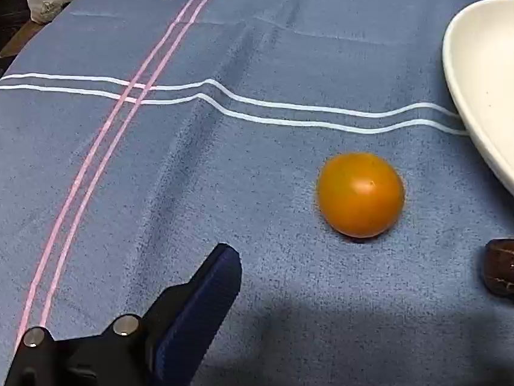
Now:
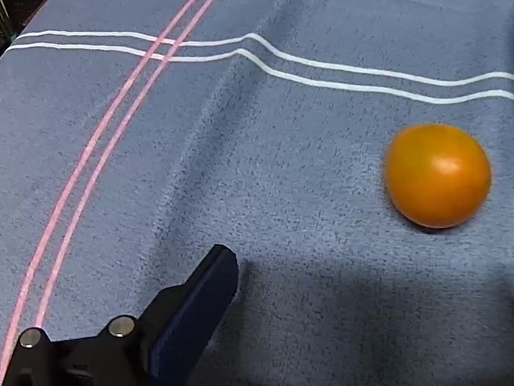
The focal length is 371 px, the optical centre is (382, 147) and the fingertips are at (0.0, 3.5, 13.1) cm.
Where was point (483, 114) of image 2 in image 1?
[406, 140]
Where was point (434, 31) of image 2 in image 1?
[368, 67]
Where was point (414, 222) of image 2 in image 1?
[344, 234]
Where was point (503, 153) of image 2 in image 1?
[422, 173]
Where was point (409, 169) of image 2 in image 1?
[334, 191]
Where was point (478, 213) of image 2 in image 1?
[398, 225]
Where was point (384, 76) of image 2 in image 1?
[322, 112]
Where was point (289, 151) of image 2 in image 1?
[242, 178]
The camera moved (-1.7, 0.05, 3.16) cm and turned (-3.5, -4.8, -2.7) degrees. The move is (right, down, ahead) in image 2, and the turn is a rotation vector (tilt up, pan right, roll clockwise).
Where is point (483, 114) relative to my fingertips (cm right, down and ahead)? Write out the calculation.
In image 1: (406, 140)
Lens distortion: small
With the camera's turn undone = (406, 140) rotated by (3.5, 4.8, 2.7) degrees = (438, 119)
Disparity in x = 438 - 483 = -45 px
Pixels from centre = 438 - 382 = 56 px
Depth = (focal length * move right - pixels from centre * move ahead) / disparity = (371 * (-1.7) - 56 * 3.16) / (-45) = (-630.7 - 176.96) / (-45) = -807.66 / (-45) = 17.9 cm
Right of the camera ≈ 5.1 cm
Down from the camera ≈ -1.7 cm
Offset = (right, down, depth) - fingertips = (5.1, -1.7, 17.9) - (0.0, 3.5, 13.1) = (5.1, -5.2, 4.8) cm
Would closing now pinch that exact spot? no
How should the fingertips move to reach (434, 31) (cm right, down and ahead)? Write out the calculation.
In image 1: (368, 67)
Lens distortion: too large to triangulate
Estimated depth ≈ 21.3 cm
Right of the camera ≈ 3.1 cm
Down from the camera ≈ -7.0 cm
Offset = (right, down, depth) - fingertips = (3.1, -7.0, 21.3) - (0.0, 3.5, 13.1) = (3.1, -10.5, 8.2) cm
Would closing now pinch that exact spot? no
